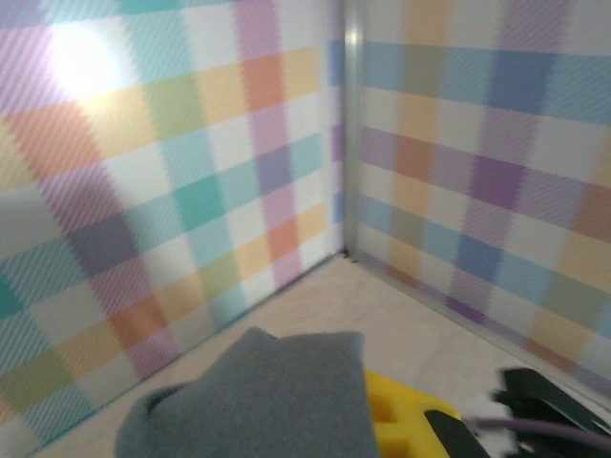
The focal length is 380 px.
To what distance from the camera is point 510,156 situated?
63.3 cm

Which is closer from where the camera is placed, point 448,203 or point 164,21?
point 164,21

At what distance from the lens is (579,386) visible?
665 millimetres

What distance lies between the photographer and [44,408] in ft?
2.041

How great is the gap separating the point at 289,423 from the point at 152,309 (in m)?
0.701

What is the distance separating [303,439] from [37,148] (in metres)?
0.563

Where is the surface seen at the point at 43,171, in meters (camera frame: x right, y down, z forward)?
(-0.343, -0.079, 0.496)

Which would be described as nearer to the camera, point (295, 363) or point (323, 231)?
point (295, 363)

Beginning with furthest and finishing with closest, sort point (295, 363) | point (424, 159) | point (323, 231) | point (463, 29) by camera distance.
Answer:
1. point (323, 231)
2. point (424, 159)
3. point (463, 29)
4. point (295, 363)

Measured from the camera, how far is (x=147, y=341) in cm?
71.4

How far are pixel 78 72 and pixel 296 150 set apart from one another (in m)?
0.420

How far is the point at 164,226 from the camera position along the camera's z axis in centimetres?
65.1

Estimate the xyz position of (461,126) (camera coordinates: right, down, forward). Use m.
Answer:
(0.292, -0.188, 0.674)

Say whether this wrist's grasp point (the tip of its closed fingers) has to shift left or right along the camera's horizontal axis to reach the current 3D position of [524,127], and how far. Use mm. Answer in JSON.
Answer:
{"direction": "right", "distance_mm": 359}

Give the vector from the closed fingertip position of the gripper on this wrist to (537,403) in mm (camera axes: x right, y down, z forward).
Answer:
(164, 85, 164)

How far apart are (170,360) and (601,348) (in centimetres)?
80.5

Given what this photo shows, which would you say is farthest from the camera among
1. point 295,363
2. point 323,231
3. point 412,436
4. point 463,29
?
point 323,231

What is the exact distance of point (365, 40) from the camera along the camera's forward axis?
0.747m

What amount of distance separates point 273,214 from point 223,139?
212mm

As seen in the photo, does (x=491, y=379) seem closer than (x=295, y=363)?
No

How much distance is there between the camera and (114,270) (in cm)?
61.8

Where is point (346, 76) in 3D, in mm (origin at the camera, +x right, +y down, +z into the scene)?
(97, -323, 787)

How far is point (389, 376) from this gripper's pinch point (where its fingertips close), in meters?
0.664

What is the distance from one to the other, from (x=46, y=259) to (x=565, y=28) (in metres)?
0.795

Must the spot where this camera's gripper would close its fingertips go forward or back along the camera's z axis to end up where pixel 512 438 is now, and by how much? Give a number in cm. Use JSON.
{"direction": "forward", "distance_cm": 16.0}

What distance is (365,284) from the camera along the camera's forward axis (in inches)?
35.45

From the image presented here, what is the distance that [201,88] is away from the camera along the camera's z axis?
1.976 feet
